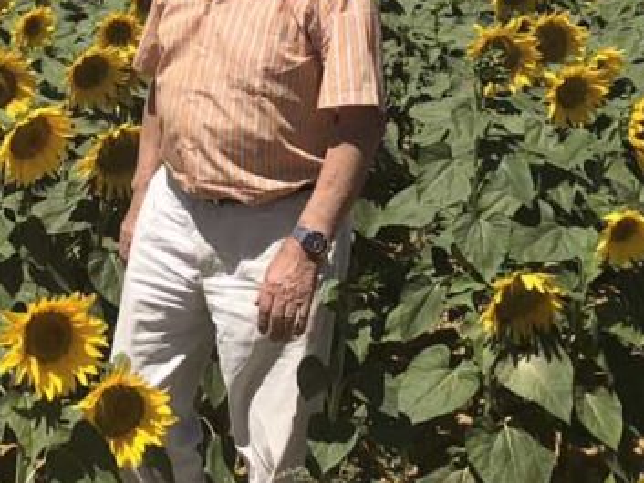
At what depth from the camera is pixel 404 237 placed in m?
5.56

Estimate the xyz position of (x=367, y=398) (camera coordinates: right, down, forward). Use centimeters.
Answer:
(12, 45, 411)

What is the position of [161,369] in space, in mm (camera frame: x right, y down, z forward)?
(-470, 372, 4000)

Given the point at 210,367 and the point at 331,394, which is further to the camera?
the point at 210,367

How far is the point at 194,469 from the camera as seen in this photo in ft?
13.4

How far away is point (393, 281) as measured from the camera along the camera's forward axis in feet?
16.7

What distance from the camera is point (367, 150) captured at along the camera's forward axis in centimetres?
361

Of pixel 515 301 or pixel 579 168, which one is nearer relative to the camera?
pixel 515 301

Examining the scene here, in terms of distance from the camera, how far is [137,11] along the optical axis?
20.6 ft

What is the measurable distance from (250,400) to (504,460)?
0.72 m

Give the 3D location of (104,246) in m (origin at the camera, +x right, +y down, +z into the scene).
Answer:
(-0.74, 0.02, 4.65)

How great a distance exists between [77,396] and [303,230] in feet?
2.61

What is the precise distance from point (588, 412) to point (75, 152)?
6.37 ft

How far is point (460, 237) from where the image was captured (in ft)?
13.3

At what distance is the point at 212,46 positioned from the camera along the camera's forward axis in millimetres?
3688

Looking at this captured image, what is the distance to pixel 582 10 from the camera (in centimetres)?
851

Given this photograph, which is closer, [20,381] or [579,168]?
[20,381]

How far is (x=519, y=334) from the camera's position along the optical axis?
410 centimetres

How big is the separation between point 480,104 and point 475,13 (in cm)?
288

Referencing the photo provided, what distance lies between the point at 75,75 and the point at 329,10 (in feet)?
4.65

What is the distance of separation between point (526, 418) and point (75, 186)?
1617mm
